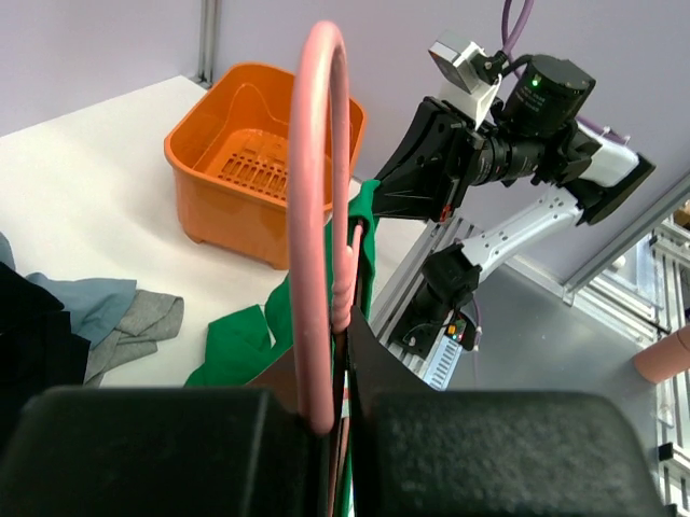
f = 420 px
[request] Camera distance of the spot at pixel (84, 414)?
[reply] The spot at pixel (84, 414) sits about 1.3 inches away.
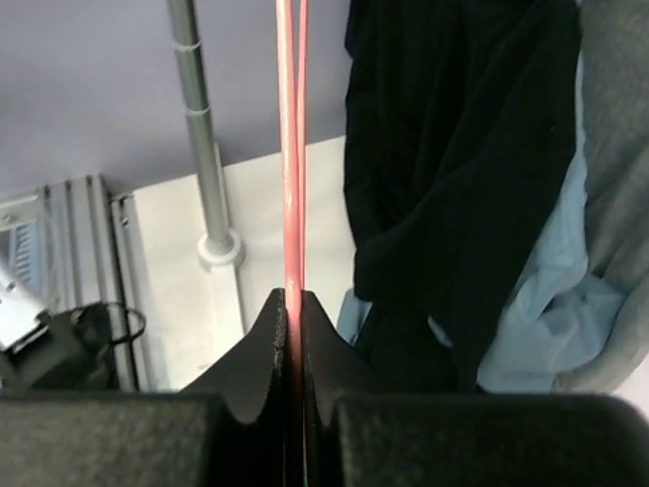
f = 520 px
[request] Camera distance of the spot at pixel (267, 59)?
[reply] The spot at pixel (267, 59) sits about 26.3 inches away.
